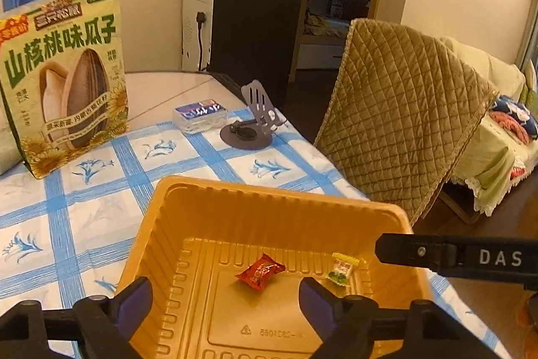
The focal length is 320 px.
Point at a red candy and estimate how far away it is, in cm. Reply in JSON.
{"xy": [258, 274], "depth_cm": 30.4}
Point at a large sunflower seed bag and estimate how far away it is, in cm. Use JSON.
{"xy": [55, 52], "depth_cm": 33.3}
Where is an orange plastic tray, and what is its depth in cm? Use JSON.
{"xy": [202, 233], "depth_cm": 35.2}
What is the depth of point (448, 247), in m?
0.133
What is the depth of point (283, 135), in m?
0.531
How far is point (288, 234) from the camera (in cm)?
34.3
